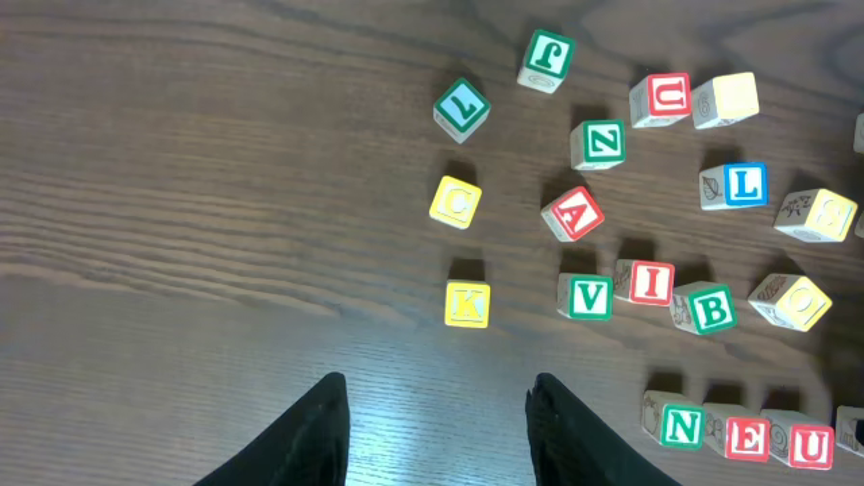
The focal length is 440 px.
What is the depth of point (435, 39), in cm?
33.9
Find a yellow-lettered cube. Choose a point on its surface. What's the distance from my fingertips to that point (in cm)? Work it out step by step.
Where the fingertips would meet: pixel (430, 399), depth ≈ 9.5 cm
Yellow-lettered cube: pixel (456, 196), depth ≈ 30.7 cm
Ahead = object depth - fingertip depth = 30.7 - 9.5 = 21.2 cm
Right of the fingertips ≈ 1.6 cm
Down from the fingertips ≈ -6.7 cm
Total distance = √(ahead² + right² + down²) = √(21.2² + 1.6² + (-6.7)²) = 22.3 cm
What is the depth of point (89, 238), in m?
0.34
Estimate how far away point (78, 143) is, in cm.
33.8
